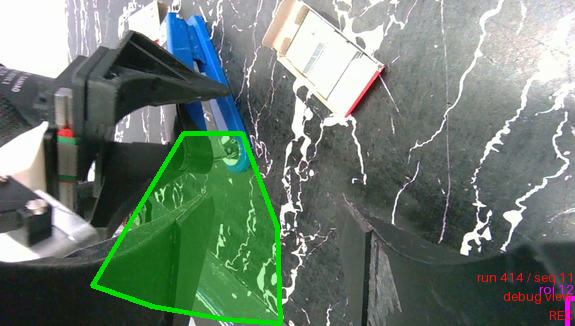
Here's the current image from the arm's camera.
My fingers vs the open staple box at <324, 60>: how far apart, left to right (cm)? 3.2 to the right
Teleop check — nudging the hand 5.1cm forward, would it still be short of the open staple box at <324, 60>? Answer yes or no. yes
